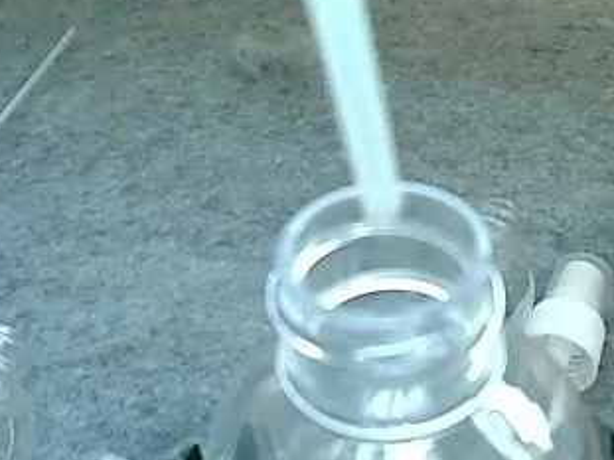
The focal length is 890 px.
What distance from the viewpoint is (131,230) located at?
0.327 metres

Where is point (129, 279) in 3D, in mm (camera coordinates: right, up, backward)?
(-61, -17, -306)

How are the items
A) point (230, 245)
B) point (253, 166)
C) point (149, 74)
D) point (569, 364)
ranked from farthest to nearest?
point (149, 74)
point (253, 166)
point (230, 245)
point (569, 364)

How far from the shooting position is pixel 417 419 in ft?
0.282

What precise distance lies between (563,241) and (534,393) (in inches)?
8.41

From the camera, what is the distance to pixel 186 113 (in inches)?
15.20

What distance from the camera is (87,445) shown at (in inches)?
9.92

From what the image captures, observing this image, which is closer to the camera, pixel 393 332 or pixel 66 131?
pixel 393 332

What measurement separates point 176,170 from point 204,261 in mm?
58

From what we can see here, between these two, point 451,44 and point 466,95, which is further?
point 451,44

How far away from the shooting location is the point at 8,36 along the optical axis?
46.0 cm

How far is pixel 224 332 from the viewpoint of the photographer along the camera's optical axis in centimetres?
28.1

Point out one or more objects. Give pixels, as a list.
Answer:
- upright clear bottle (385,387)

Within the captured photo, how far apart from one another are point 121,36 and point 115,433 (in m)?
0.248

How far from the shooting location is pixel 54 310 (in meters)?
0.298

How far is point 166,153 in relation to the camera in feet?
1.195

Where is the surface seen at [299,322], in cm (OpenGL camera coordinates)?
(-0.1, -0.9, -8.3)

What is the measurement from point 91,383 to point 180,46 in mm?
210
